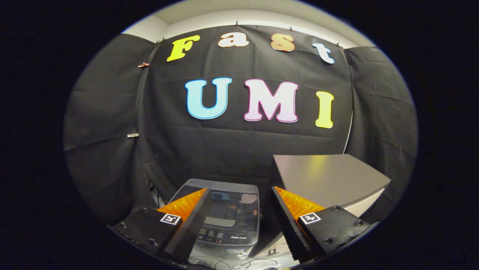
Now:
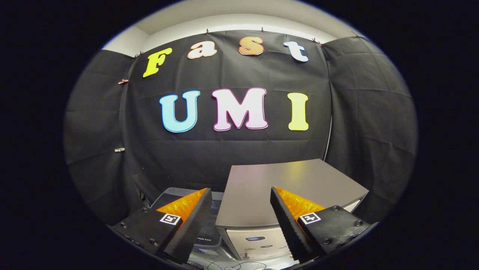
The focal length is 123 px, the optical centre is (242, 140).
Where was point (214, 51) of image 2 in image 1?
[247, 42]
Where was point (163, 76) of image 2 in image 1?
[190, 61]
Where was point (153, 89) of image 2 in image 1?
[178, 73]
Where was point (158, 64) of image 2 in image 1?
[184, 50]
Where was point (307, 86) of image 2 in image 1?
[333, 86]
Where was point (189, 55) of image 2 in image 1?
[220, 43]
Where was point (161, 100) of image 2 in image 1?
[187, 85]
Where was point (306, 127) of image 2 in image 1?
[330, 125]
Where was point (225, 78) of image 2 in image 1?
[258, 69]
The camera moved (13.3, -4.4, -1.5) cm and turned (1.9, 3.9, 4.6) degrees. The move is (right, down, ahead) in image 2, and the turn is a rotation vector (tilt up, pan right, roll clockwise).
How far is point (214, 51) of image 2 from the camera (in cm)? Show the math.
In image 1: (247, 42)
Lens distortion: too large to triangulate
Depth by eye ≈ 66.8 cm
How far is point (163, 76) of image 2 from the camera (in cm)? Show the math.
In image 1: (190, 61)
Lens distortion: too large to triangulate
Depth by eye ≈ 67.5 cm
